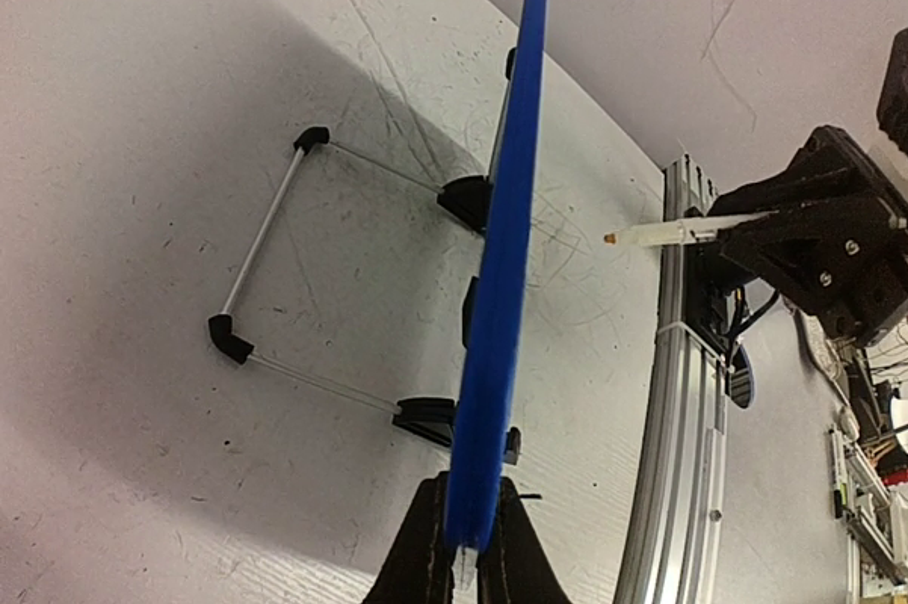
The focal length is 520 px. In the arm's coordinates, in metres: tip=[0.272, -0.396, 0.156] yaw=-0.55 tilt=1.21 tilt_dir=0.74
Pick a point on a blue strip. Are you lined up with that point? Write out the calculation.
Blue strip: pixel (488, 367)
Where the gripper would land if lowered vertically: (267, 526)
Error right in the image ~ -0.028 m (measured parallel to the ground, though from here the point appears right of the landing spot)
Error up in the image ~ 0.007 m
Image right, in the arm's axes = (cos(yaw), sin(yaw)) = (cos(-0.55), sin(-0.55)) = (0.853, -0.523)
Image up, in the arm's axes = (-sin(yaw), cos(yaw)) = (0.523, 0.853)
Move = error right * image right + error up * image up = -0.028 * (0.853, -0.523) + 0.007 * (0.523, 0.853) = (-0.020, 0.021) m
Target = tip + move = (0.272, -0.396) + (-0.020, 0.021) = (0.252, -0.375) m
Distance to move = sqrt((-0.020)**2 + 0.021**2) = 0.029 m
Lined up (within 0.02 m)? 0.029 >= 0.02, so no
